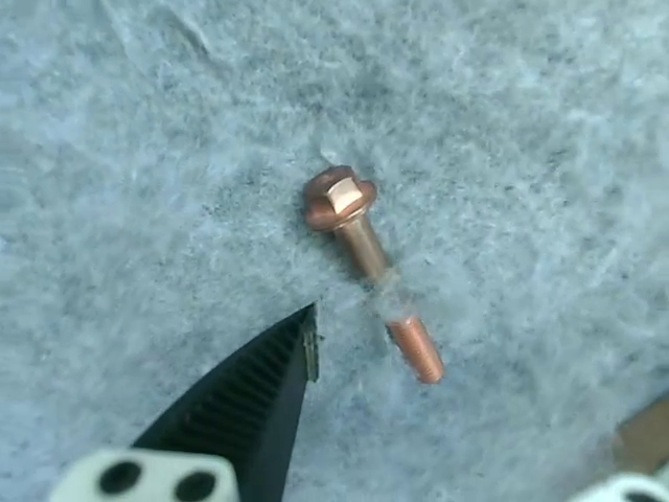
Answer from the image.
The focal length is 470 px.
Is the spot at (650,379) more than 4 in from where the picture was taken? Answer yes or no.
Yes.

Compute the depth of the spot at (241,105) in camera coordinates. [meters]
0.120 m.

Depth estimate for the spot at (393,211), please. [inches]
5.2 in.

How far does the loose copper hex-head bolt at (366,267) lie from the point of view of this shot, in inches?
5.0 in.

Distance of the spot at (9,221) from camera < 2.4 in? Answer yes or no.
No.

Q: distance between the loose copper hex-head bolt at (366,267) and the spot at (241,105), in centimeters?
5.3 cm.

